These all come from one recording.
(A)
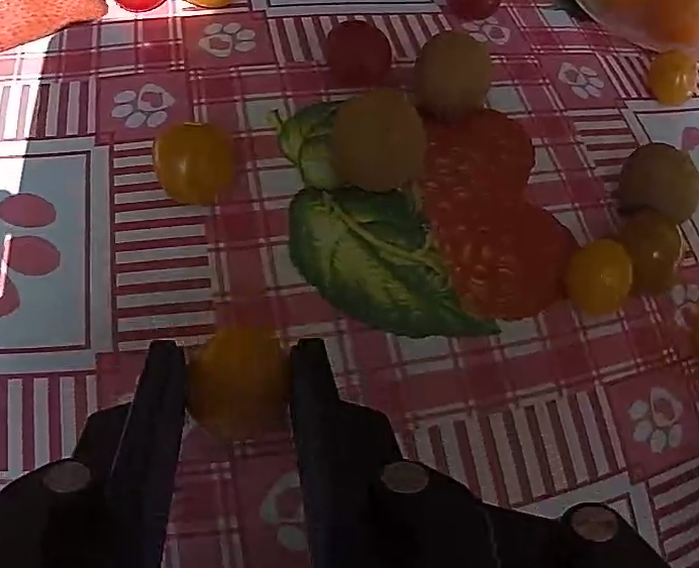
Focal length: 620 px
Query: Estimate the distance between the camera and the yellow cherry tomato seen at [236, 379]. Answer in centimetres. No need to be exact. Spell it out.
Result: Eleven centimetres
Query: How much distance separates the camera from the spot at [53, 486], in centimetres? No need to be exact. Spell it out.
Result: Seven centimetres
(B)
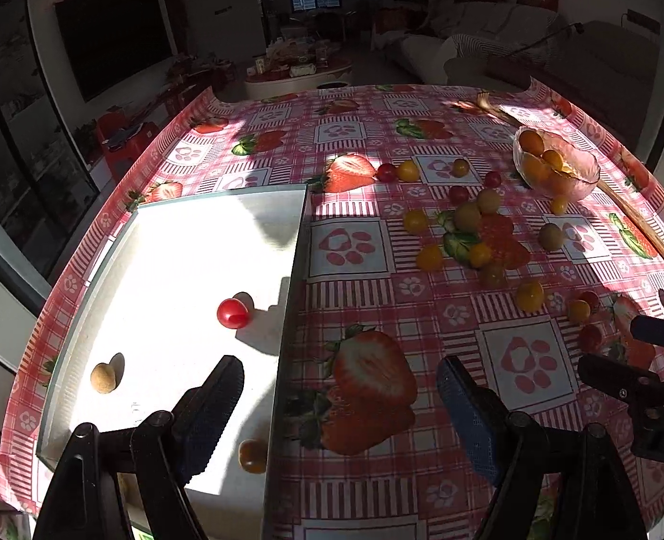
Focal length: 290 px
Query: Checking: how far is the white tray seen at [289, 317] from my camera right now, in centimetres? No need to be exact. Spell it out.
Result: Eighteen centimetres
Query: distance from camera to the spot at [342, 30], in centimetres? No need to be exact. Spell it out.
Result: Three hundred sixty-seven centimetres
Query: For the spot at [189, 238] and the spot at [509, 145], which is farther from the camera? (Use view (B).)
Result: The spot at [509, 145]
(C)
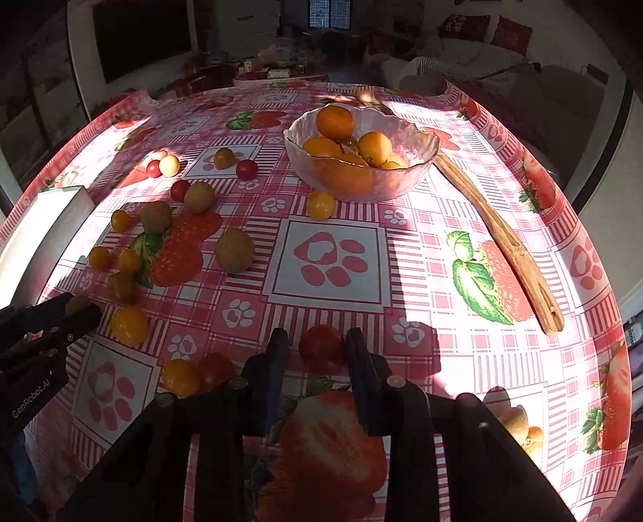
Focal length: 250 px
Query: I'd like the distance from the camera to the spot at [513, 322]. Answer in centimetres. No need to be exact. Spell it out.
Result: Thirteen centimetres
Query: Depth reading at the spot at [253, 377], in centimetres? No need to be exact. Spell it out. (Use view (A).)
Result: Twelve centimetres
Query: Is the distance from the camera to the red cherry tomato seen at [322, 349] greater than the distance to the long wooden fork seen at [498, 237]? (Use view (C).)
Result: No
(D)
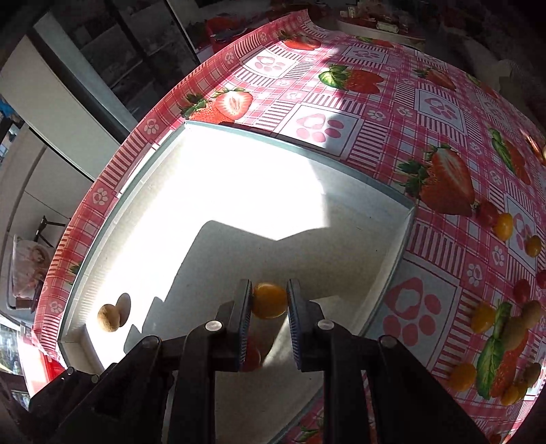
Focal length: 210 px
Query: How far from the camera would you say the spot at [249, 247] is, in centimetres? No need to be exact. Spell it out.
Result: Fourteen centimetres
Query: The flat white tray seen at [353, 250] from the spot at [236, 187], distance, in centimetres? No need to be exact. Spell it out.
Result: Ten centimetres
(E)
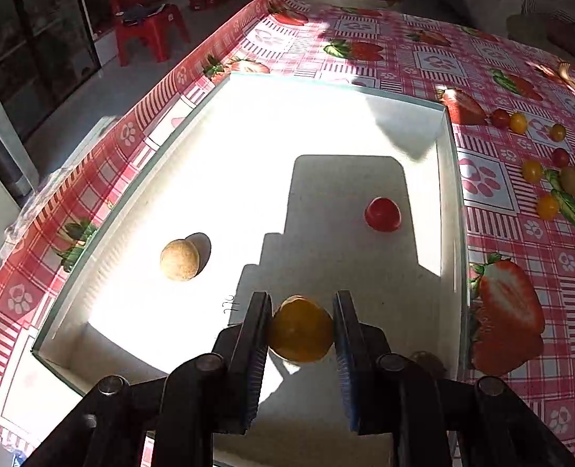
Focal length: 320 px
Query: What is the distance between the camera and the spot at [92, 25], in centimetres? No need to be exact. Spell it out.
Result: One hundred forty-five centimetres
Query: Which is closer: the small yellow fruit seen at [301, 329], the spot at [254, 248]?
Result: The small yellow fruit seen at [301, 329]
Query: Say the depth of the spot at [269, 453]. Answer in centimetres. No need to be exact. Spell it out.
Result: Thirteen centimetres
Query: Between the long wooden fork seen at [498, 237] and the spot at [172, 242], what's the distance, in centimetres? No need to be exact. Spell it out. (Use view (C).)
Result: Twenty-seven centimetres
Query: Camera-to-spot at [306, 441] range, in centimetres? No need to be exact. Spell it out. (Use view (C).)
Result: Ten centimetres
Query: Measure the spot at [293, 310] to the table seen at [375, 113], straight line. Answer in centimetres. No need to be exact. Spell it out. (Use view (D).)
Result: Twenty-one centimetres
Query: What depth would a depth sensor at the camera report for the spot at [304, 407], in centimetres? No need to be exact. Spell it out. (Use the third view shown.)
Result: Eleven centimetres
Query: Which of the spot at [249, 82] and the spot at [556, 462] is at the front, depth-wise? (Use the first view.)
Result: The spot at [556, 462]
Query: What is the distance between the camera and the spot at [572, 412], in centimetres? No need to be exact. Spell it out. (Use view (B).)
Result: Thirteen centimetres
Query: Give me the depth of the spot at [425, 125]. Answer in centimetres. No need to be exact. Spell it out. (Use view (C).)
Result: Thirty-one centimetres
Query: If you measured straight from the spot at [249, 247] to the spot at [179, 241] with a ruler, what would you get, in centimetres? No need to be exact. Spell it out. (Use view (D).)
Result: Six centimetres
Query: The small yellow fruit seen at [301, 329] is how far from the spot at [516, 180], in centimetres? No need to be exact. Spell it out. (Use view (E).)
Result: Twenty-five centimetres
